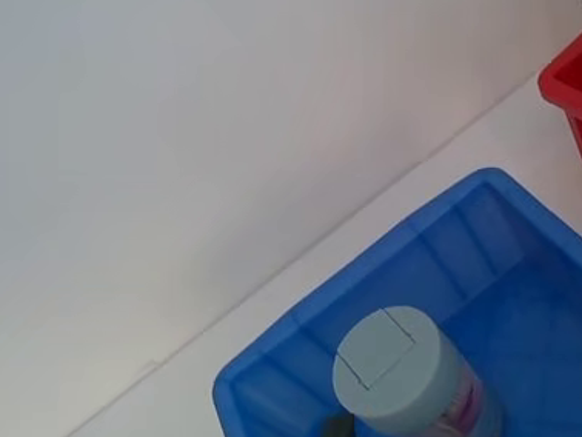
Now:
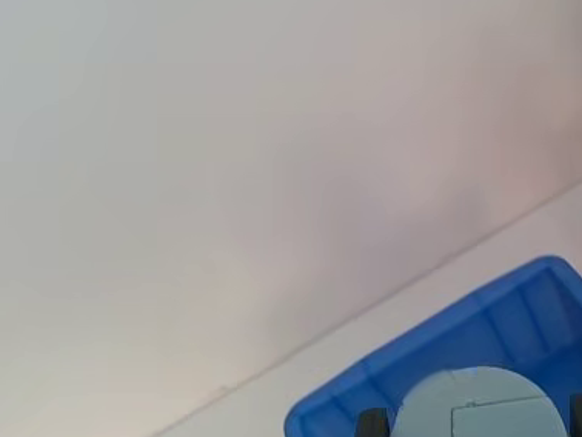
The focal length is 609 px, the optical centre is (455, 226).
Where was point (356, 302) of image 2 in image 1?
[286, 249]
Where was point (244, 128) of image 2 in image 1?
[114, 63]
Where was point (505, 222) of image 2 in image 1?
[439, 143]
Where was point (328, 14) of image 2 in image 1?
out of view
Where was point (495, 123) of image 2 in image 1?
[411, 32]
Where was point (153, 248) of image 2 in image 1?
[32, 217]
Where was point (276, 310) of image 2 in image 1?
[196, 269]
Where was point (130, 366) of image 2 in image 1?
[37, 354]
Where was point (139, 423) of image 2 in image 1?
[63, 413]
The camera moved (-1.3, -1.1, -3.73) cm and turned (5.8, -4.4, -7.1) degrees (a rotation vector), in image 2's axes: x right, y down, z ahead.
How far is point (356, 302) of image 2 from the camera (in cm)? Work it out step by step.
In image 1: (286, 249)
Lens distortion: small
Corrected for the turn = (286, 249) rotated by (-5.8, 4.4, 7.1) degrees = (329, 292)
Disparity in x = 329 - 356 = -27 px
Pixels from centre = 329 - 455 = -126 px
Depth = (focal length · move right - pixels from centre · move ahead) / disparity = (609 · (-1.3) - (-126) · (-3.73)) / (-27) = (-791.7 - 469.98) / (-27) = -1261.68 / (-27) = 46.7 cm
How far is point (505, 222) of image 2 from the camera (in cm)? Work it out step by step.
In image 1: (439, 143)
Lens distortion: small
Corrected for the turn = (439, 143) rotated by (-5.8, 4.4, 7.1) degrees = (492, 207)
Disparity in y = 207 - 222 = -15 px
Pixels from centre = 207 - 226 = -19 px
Depth = (focal length · move down - pixels from centre · move ahead) / disparity = (609 · (-1.1) - (-19) · (-3.73)) / (-15) = (-669.9 - 70.87) / (-15) = -740.77 / (-15) = 49.4 cm
